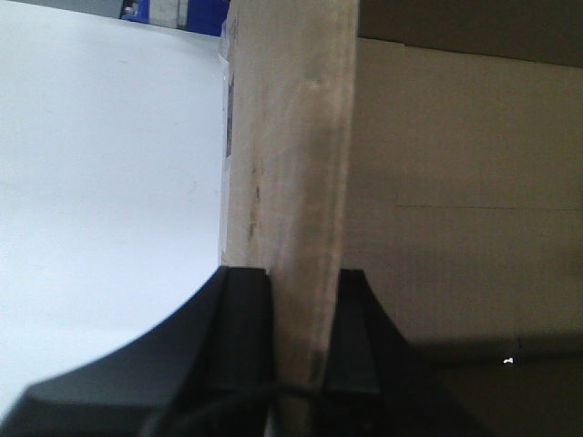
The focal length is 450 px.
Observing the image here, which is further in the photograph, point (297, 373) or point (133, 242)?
point (133, 242)

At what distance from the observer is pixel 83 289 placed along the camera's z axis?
479mm

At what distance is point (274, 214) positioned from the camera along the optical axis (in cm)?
11.0

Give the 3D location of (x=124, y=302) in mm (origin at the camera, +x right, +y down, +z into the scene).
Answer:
(-166, 111, 480)

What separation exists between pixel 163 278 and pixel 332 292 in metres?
0.46

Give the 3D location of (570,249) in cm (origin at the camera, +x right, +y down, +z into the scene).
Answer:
(24.5, 4.3, 38.1)

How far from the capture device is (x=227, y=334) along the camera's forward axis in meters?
0.08

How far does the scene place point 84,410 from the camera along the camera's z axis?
0.177 ft

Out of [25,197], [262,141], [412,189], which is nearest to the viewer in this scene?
[262,141]

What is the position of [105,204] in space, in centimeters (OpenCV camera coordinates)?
(-19.5, 0.7, 50.2)

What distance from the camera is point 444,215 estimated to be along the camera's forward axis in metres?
0.35

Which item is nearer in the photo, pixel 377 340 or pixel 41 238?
pixel 377 340

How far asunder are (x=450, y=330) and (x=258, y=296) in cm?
30.2

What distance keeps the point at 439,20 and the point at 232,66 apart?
0.15 meters

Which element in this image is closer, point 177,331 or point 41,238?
point 177,331

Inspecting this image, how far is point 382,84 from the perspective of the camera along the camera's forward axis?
35.0 cm

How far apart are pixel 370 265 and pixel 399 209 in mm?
49

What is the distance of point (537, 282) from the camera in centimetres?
37.2

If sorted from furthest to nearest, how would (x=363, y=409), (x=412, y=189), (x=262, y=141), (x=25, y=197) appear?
(x=25, y=197) > (x=412, y=189) > (x=262, y=141) > (x=363, y=409)

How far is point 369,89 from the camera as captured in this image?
13.72 inches

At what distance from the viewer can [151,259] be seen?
0.51 m

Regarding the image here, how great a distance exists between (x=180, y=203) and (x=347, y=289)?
16.10 inches

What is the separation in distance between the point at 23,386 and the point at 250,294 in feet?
1.27
